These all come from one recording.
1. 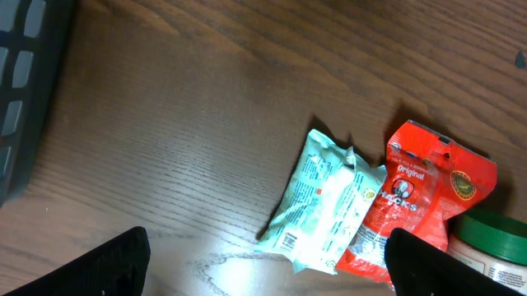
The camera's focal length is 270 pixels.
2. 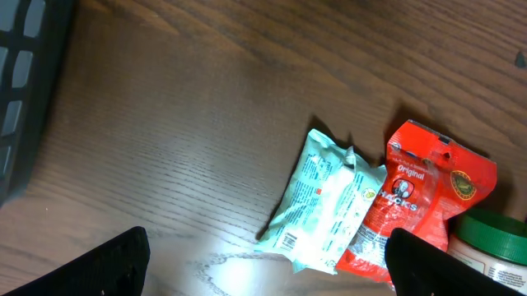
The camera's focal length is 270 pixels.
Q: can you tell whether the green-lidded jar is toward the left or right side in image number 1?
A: right
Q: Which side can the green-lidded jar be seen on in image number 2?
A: right
